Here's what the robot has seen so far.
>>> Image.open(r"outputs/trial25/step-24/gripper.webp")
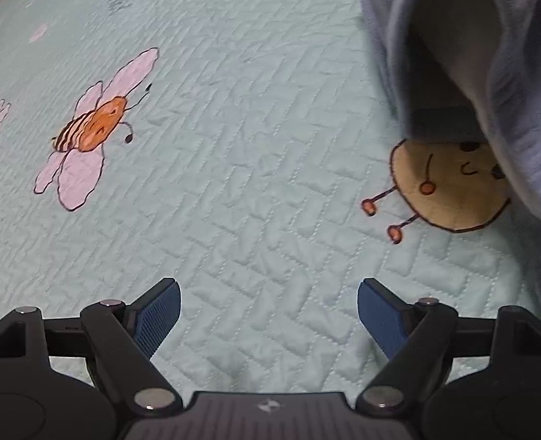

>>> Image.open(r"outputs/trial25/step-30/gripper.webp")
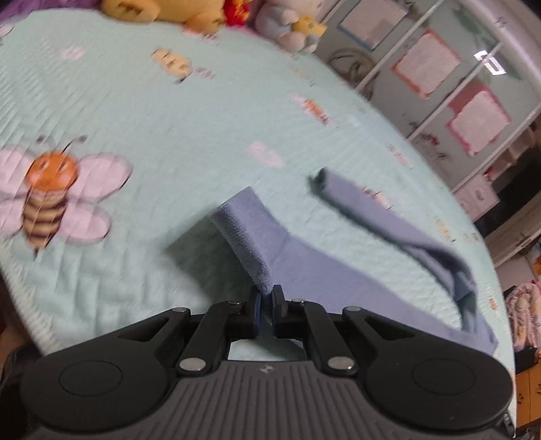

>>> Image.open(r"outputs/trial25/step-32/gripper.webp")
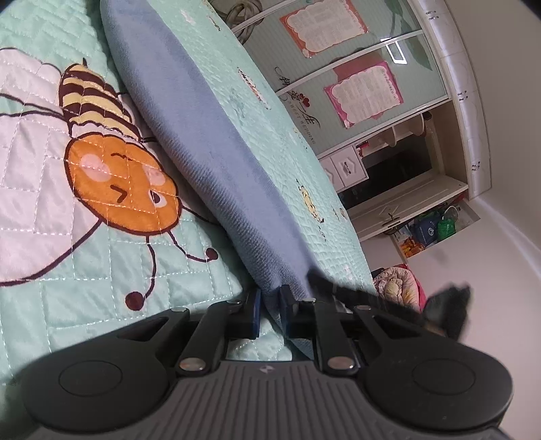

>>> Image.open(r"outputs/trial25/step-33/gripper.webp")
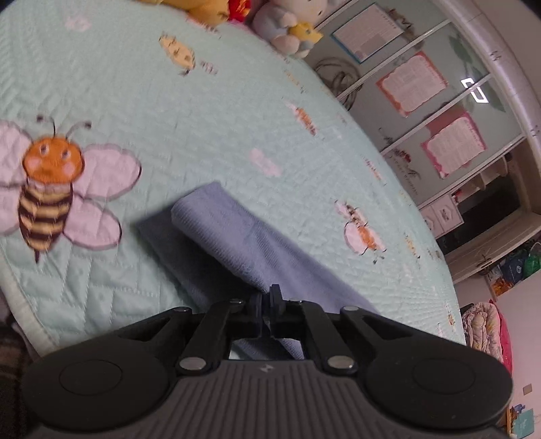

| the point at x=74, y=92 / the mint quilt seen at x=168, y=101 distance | 12.1 centimeters |
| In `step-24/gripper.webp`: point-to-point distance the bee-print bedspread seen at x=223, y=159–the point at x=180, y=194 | 4.0 centimeters |
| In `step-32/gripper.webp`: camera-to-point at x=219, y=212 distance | 14.9 centimeters |
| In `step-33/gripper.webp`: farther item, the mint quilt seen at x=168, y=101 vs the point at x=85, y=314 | the mint quilt seen at x=168, y=101 |
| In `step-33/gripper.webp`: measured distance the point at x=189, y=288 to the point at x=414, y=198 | 268.9 centimeters |
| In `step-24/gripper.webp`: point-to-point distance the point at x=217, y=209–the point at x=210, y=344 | 9.0 centimeters |
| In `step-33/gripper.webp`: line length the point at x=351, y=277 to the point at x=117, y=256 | 31.5 centimeters |
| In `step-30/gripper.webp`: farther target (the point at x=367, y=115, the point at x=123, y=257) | the point at x=367, y=115 |
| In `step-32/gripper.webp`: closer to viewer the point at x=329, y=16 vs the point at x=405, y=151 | the point at x=329, y=16 |
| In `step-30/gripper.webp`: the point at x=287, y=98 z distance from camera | 52.4 centimeters |
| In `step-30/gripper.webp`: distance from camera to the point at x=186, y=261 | 18.2 centimeters |
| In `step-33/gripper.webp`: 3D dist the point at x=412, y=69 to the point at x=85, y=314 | 272.1 centimeters |
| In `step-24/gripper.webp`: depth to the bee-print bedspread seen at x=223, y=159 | 27.6 centimeters |
